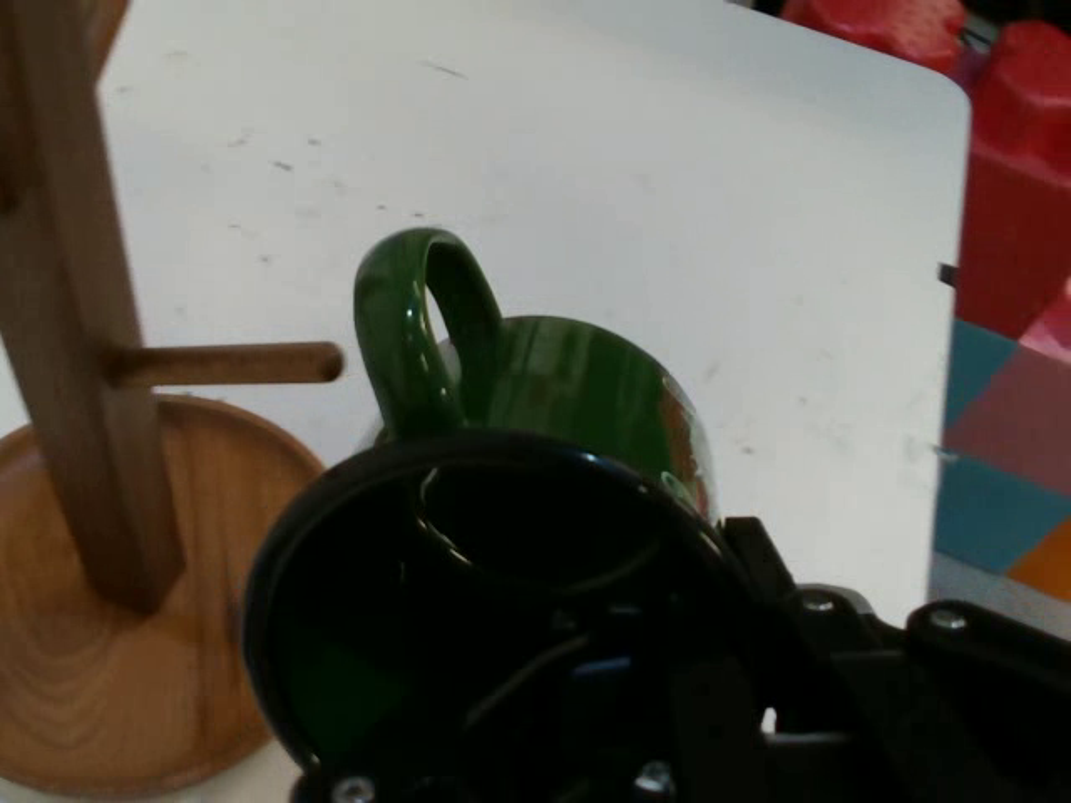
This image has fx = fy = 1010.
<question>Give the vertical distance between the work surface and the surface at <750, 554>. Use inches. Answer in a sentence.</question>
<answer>It's 8.4 inches up.</answer>
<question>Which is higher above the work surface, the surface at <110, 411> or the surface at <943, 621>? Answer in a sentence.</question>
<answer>The surface at <943, 621> is higher.</answer>
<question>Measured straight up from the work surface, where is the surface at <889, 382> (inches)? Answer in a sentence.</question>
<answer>Its height is 0.0 inches.</answer>
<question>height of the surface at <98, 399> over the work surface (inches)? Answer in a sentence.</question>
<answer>It's 5.4 inches up.</answer>
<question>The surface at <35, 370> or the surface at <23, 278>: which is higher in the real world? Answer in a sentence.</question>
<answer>It's the surface at <23, 278>.</answer>
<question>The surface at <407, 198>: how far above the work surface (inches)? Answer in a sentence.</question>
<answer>It's 0.0 inches up.</answer>
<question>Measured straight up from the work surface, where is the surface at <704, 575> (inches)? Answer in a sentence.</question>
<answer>Its height is 8.6 inches.</answer>
